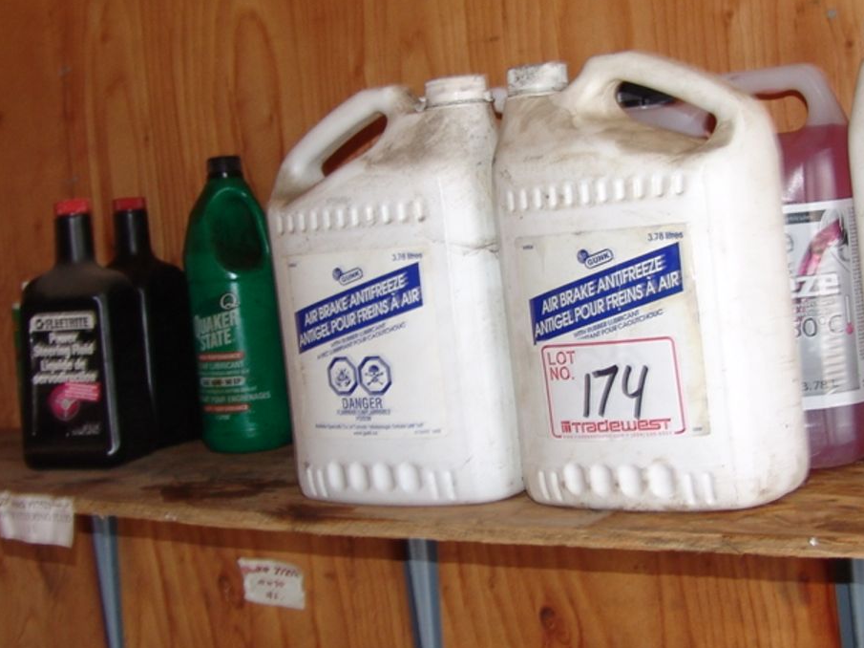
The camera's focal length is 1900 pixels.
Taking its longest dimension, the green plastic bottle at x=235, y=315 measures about 24cm.
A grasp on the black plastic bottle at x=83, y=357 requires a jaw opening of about 10cm.
